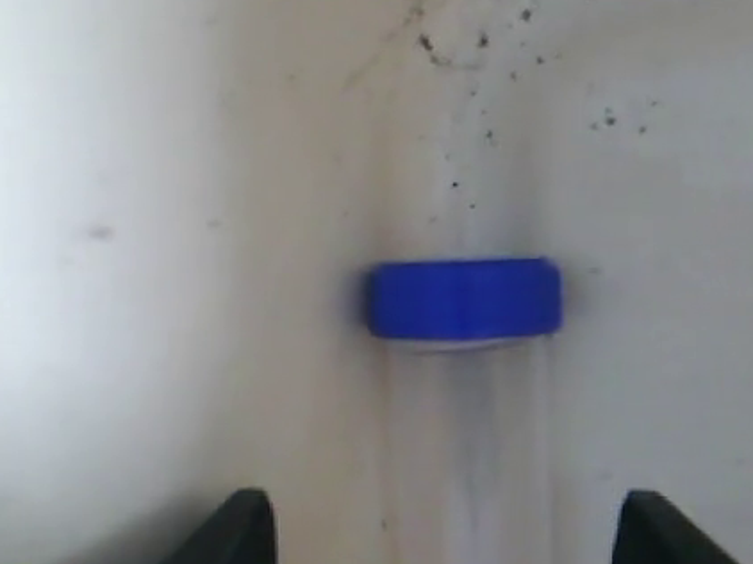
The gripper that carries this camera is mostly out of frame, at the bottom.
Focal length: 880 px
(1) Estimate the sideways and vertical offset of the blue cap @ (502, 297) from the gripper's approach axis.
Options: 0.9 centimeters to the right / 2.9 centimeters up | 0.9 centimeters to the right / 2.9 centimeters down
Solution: 0.9 centimeters to the right / 2.9 centimeters up
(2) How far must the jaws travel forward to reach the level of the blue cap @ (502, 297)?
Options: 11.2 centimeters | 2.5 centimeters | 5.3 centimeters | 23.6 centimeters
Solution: 2.5 centimeters
